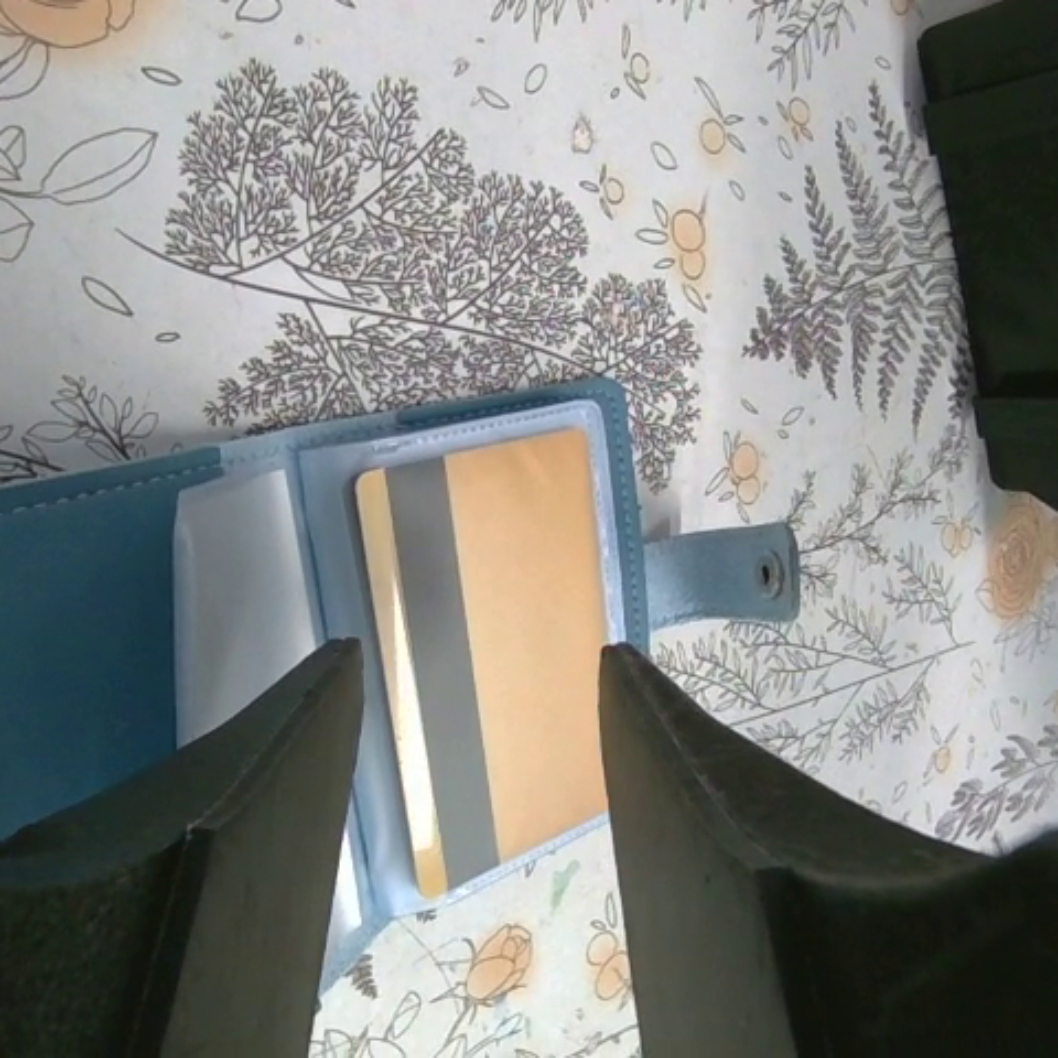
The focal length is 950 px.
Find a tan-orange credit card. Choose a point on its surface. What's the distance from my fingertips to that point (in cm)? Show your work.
Where the fingertips would meet: pixel (482, 658), depth ≈ 14.9 cm
Tan-orange credit card: pixel (481, 552), depth ≈ 18.4 cm
Ahead = object depth - fingertip depth = 18.4 - 14.9 = 3.5 cm
Right of the fingertips ≈ -0.1 cm
Down from the fingertips ≈ -1.6 cm
Total distance = √(ahead² + right² + down²) = √(3.5² + (-0.1)² + (-1.6)²) = 3.8 cm
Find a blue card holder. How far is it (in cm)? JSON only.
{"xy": [1, 589], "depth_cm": 11.8}
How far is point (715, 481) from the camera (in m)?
0.24
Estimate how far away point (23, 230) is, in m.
0.14
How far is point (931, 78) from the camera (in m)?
0.27
